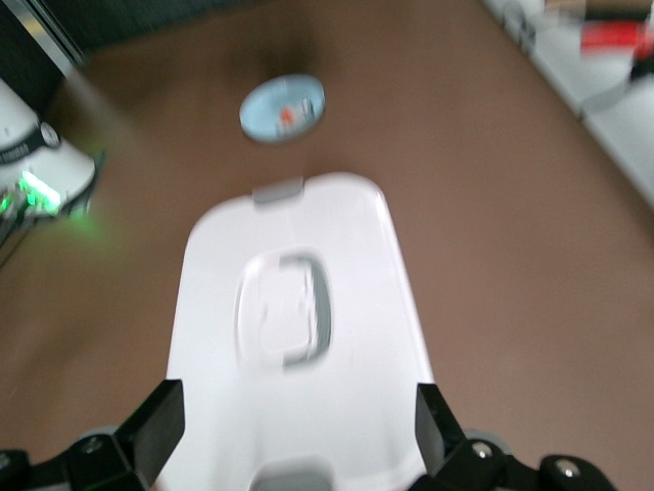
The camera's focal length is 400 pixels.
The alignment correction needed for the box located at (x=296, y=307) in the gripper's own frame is 2 centimeters to the left and 2 centimeters down.
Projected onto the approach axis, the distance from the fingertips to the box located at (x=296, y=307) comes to 21 centimeters.
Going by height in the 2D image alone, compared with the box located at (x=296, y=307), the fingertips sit lower.
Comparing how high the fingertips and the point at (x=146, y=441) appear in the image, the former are higher.
